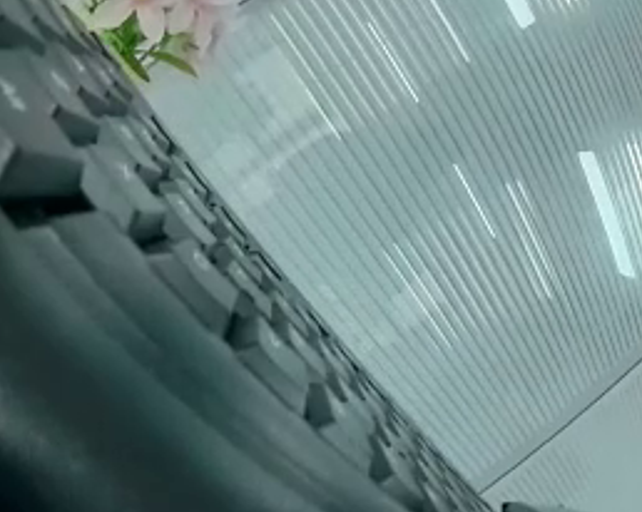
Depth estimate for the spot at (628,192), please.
It's 0.623 metres away.

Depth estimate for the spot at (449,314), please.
It's 0.635 metres away.

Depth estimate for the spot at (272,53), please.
It's 0.553 metres away.

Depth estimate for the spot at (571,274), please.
It's 0.643 metres away.

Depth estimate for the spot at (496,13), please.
It's 0.558 metres away.

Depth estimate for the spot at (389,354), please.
It's 0.639 metres away.

